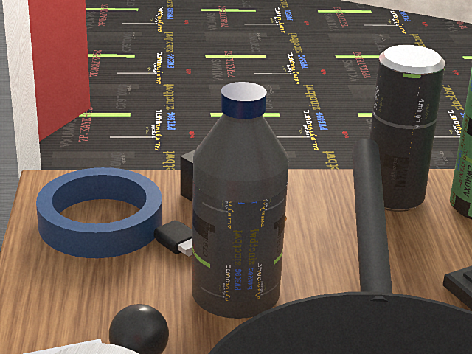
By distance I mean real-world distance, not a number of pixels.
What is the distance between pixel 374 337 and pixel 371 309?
1.9 centimetres

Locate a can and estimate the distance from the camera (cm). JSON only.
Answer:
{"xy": [406, 122], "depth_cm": 77.0}

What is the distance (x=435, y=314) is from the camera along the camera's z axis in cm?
63.3

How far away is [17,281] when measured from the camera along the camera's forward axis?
2.344ft

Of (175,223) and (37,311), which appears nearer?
(37,311)

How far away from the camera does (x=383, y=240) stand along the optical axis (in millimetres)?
683

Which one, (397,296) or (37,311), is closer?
(397,296)

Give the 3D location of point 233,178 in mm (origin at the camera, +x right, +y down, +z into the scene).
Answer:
(-2, 1, 628)

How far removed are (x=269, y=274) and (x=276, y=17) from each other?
8.059 feet

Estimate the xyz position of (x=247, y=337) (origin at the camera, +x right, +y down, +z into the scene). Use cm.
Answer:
(0.7, 10.2, 60.7)

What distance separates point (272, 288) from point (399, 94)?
7.63 inches

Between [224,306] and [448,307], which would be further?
[224,306]

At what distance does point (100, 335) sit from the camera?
2.176 ft

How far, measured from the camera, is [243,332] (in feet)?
1.985

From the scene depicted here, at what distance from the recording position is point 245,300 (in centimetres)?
67.7

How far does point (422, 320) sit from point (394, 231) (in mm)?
164

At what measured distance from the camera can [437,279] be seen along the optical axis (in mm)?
733

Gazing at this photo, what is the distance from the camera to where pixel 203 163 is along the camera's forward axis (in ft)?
2.096
